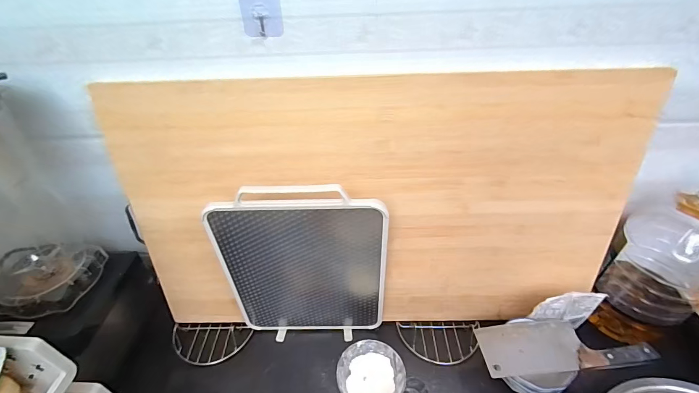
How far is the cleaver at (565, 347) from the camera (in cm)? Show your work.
Endpoints: (484, 359), (650, 345)
Real size ≈ 29.9 cm
Size in the image = sqrt((650 - 484)^2 + (359 - 345)^2) = 167 px
Focal length ≈ 320 px
Distance from the camera = focal length * real size / size in the image = 320 * 29.9 / 167 = 57.3 cm
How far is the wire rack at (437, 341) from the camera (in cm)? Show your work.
Endpoints: (396, 326), (480, 326)
Real size ≈ 17.4 cm
Size in the image = 480 - 396 = 84 px
Distance from the camera = focal length * real size / size in the image = 320 * 17.4 / 84 = 66.3 cm
